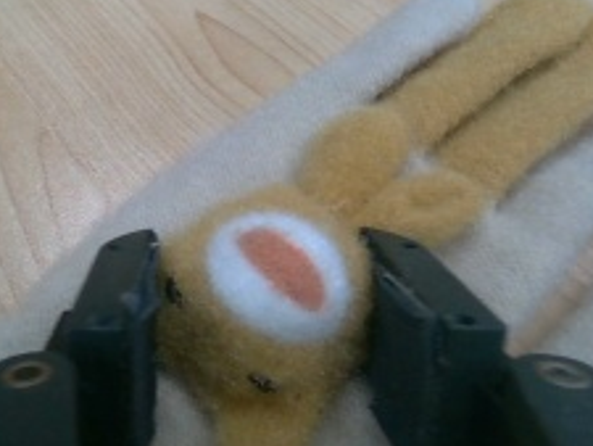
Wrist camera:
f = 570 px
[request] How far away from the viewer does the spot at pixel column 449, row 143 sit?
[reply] approximately 5.0 inches
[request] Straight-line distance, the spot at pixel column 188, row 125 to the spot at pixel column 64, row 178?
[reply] approximately 1.3 inches
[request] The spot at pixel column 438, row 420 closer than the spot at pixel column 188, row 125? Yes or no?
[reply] yes
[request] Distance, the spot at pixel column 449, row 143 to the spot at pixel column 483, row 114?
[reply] approximately 0.4 inches
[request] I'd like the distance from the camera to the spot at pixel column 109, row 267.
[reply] approximately 3.2 inches
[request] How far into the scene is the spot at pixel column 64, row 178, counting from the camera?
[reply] approximately 5.0 inches
